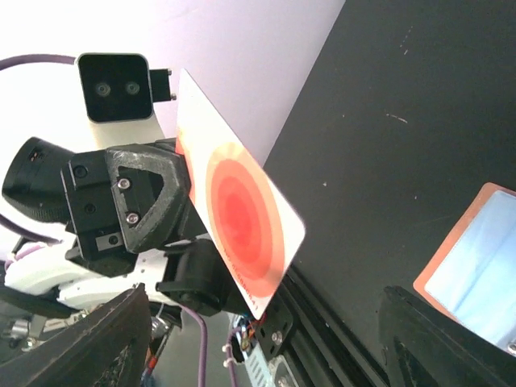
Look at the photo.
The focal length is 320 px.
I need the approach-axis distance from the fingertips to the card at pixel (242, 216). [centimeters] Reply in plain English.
For the fingertips to be even with the card at pixel (242, 216), the arm must advance 2.4 centimeters.
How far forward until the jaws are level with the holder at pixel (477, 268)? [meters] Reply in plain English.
The forward distance from the fingertips along the gripper's axis to the holder at pixel (477, 268) is 0.112 meters.
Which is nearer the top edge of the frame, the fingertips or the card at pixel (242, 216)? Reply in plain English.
The card at pixel (242, 216) is nearer the top of the frame than the fingertips.
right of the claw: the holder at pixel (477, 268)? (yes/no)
Yes.
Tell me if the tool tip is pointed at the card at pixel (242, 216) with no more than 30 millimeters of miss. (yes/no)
Yes.
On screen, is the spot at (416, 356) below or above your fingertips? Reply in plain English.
The spot at (416, 356) appears below the fingertips in the shot.
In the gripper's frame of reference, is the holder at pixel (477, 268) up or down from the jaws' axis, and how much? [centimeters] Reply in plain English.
In the gripper's own frame, the vertical correction needed to align with the holder at pixel (477, 268) is 7.5 centimeters down.
